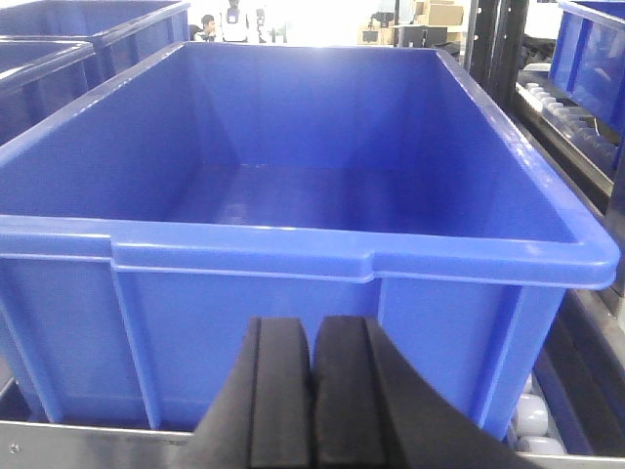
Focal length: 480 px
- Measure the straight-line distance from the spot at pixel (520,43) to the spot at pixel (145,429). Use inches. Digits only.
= 36.1
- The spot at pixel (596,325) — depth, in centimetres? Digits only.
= 41.1
